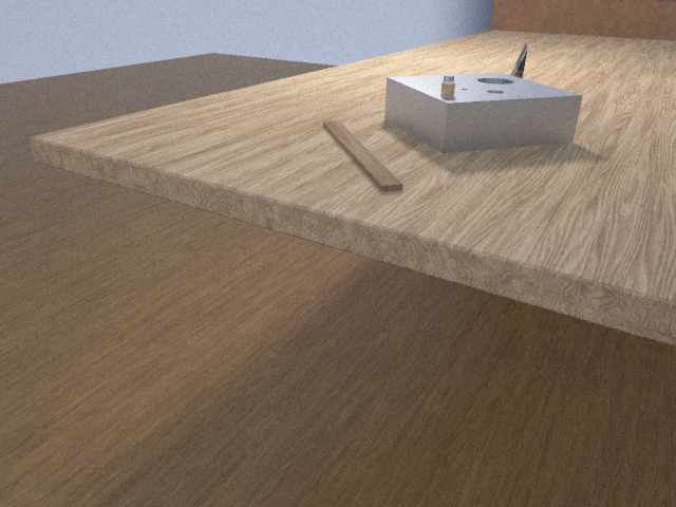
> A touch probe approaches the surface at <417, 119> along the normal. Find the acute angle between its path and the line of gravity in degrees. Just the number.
90
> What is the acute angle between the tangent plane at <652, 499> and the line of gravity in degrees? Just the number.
90
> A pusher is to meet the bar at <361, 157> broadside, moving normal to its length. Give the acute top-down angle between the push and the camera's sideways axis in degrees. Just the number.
14
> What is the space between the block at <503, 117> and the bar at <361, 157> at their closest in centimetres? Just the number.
7.0
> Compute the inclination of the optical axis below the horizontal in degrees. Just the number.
27
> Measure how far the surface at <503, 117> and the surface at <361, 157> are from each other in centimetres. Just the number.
16.5
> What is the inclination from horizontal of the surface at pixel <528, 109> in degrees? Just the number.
90
